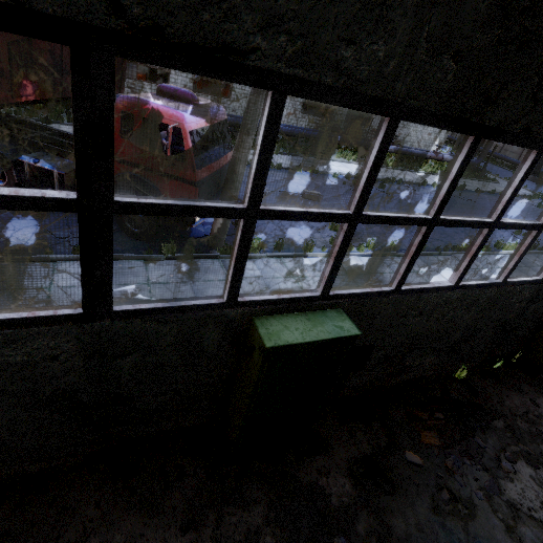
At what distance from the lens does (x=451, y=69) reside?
309 centimetres

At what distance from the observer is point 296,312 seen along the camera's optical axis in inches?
171

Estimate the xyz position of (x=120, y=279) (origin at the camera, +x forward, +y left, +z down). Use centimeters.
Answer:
(795, 359, 16)

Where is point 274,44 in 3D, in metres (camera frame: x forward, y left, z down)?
(2.39, -0.02, -1.70)

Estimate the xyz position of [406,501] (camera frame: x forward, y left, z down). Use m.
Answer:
(5.35, -2.03, 3.44)

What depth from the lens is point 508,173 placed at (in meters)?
39.6

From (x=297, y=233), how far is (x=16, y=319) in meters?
10.0

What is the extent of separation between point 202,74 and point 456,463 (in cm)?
697

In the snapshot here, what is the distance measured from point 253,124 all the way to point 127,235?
4628 mm

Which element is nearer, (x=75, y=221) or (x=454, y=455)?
(x=454, y=455)

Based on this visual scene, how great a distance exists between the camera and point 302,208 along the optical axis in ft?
11.6

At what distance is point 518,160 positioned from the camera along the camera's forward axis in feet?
140

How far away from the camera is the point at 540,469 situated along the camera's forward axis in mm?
6415

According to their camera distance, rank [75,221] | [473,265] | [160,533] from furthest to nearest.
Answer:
[473,265]
[75,221]
[160,533]

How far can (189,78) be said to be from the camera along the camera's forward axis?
22540 millimetres

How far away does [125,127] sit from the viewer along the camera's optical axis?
17.7 meters

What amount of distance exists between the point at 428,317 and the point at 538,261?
14341mm

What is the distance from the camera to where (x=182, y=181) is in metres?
8.06

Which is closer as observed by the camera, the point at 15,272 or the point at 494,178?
the point at 15,272

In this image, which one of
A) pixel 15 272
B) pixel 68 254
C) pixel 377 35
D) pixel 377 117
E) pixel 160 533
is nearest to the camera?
pixel 377 35

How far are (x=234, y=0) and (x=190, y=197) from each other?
20.8ft

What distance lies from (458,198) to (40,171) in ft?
78.0

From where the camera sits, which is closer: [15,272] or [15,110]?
[15,272]
